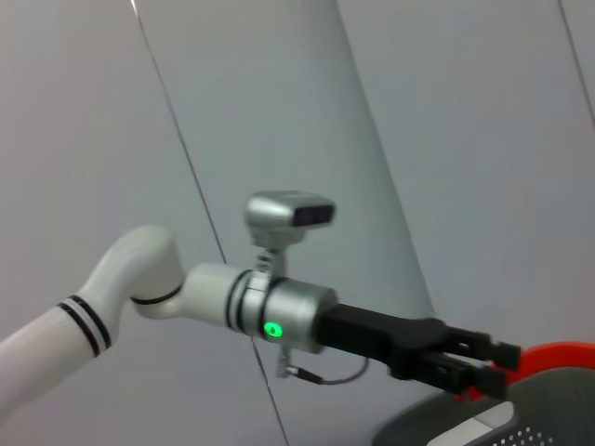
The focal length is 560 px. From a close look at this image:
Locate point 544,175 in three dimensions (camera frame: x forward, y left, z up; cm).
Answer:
(62.7, -26.6, 5.7)

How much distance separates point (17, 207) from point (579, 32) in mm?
717

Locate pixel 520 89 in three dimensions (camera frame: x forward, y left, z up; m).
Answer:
(0.627, -0.240, 0.152)

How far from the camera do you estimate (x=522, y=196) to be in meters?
0.661

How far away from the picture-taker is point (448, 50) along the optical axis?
2.254 ft

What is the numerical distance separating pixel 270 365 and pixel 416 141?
0.393 m

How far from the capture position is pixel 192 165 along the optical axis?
81.4cm

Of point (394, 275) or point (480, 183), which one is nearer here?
point (480, 183)

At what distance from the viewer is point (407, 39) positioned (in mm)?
725

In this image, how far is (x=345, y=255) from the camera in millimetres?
869

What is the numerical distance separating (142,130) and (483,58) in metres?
0.461

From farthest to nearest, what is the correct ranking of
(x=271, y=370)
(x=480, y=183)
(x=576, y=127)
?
(x=271, y=370) → (x=480, y=183) → (x=576, y=127)

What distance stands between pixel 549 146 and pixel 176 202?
49.4 centimetres

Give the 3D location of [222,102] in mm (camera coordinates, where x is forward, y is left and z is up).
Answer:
(816, 116, 180)

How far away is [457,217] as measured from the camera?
2.500 feet

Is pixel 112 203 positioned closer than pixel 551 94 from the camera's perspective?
No

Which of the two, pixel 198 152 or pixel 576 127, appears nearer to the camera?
pixel 576 127

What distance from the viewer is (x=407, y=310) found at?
897 mm

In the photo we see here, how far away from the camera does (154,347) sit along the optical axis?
0.816 metres

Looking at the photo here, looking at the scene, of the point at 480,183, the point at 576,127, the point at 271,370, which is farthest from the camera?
the point at 271,370

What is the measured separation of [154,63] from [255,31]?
0.494ft

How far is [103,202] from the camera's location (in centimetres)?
79.3

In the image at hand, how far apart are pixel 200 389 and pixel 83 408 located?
0.163 m
